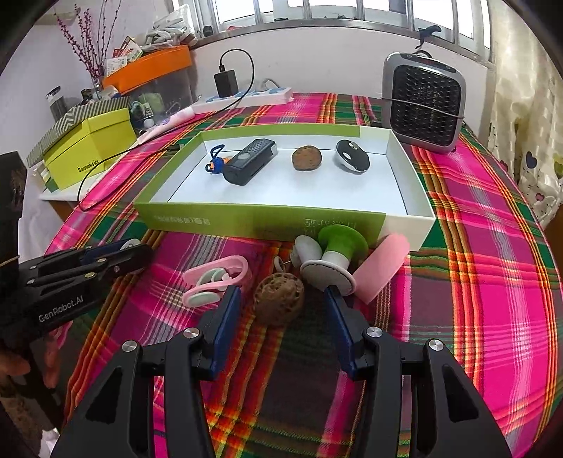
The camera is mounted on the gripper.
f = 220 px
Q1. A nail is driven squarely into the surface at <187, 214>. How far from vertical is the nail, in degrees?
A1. ~89 deg

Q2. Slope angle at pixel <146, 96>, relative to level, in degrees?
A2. ~89 deg

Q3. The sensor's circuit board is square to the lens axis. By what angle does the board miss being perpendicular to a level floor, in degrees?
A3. ~48 deg

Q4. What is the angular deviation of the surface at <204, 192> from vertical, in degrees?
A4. ~89 deg

